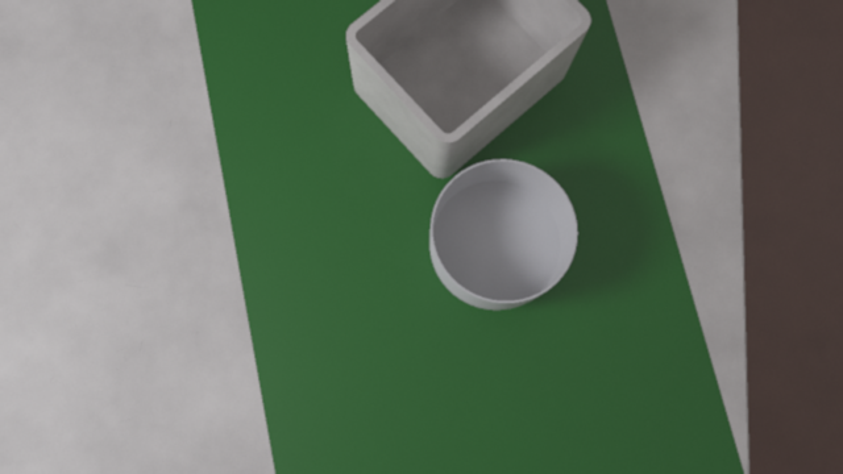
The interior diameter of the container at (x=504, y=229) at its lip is 8.9cm.
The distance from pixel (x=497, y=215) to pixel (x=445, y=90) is 9.6cm.
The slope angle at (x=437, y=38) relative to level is 0 deg.
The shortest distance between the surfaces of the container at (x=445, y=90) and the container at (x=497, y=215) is 1.2cm.
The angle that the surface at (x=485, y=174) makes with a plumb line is 2 deg.
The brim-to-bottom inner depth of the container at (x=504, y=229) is 4.3cm.
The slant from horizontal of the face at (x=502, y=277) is 0 deg.
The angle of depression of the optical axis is 78 deg.
